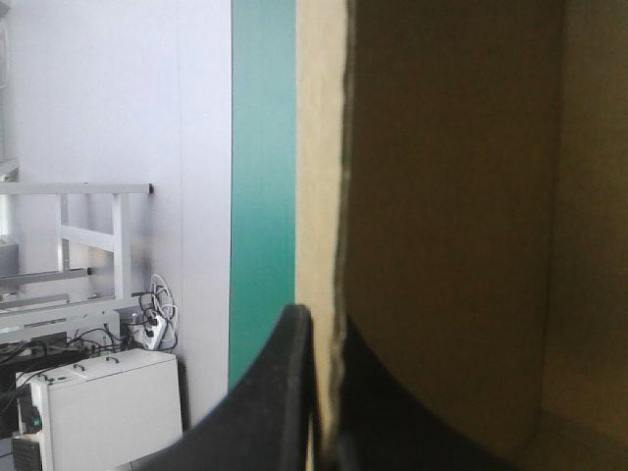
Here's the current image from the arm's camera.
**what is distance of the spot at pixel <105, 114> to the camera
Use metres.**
It's about 2.06 m away.

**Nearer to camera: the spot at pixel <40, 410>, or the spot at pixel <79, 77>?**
Closer: the spot at pixel <40, 410>

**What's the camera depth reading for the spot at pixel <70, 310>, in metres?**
About 1.76 m.

